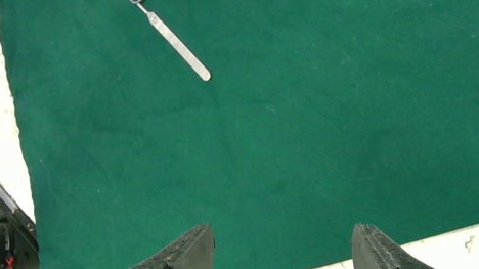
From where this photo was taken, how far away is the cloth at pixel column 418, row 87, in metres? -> 0.258
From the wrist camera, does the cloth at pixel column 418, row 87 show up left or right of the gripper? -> right
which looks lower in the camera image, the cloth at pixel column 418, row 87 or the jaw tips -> the jaw tips
